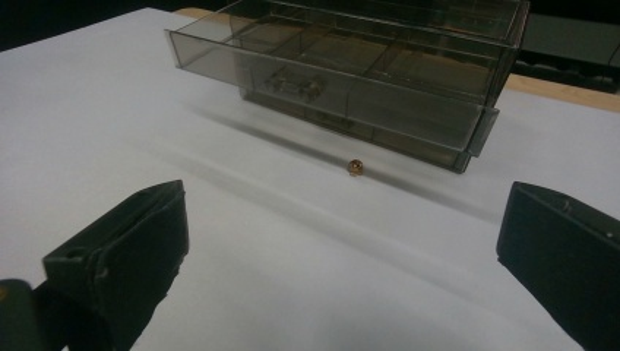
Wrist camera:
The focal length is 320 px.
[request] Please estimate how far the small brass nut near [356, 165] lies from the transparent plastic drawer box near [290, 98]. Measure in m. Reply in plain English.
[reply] Straight line: 0.084 m.
